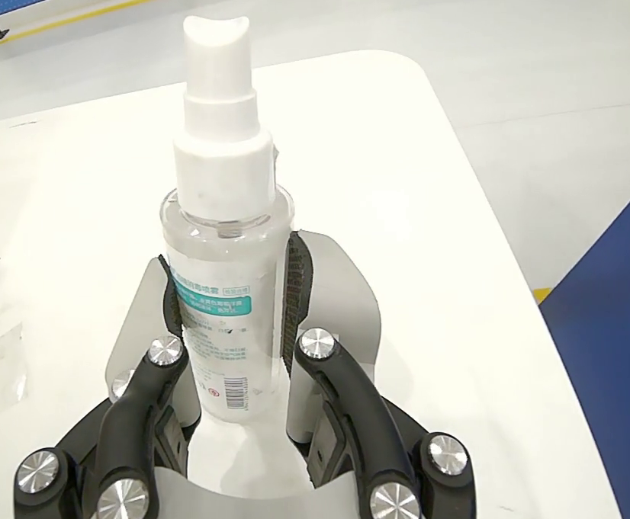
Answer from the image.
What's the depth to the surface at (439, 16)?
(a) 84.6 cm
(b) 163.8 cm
(b)
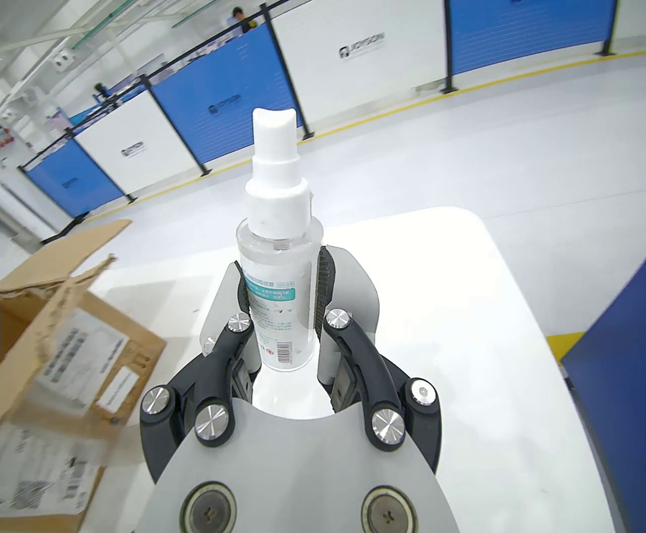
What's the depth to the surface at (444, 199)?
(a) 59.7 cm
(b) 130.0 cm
(b)
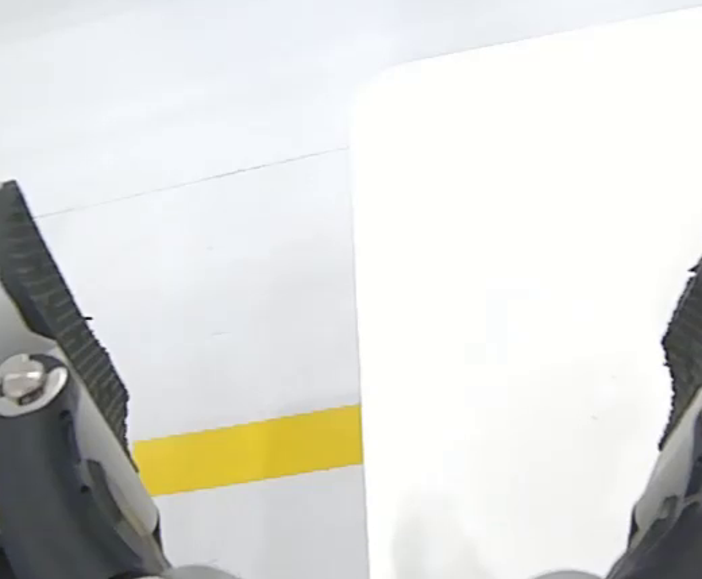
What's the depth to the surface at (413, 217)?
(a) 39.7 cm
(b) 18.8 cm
(a)
